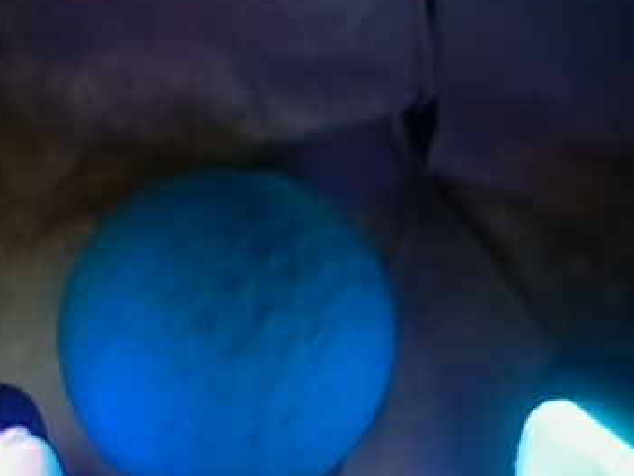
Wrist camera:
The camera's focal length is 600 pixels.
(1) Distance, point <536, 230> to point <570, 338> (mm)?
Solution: 16 mm.
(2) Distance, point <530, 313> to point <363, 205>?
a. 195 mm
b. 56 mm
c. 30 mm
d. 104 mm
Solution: c
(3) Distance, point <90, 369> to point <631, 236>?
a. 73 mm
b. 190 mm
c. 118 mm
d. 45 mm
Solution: a
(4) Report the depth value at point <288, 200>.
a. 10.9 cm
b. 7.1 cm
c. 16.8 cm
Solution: b
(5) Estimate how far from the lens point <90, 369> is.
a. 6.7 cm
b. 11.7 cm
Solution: a
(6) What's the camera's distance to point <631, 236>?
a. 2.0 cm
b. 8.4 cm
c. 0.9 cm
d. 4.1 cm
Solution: b
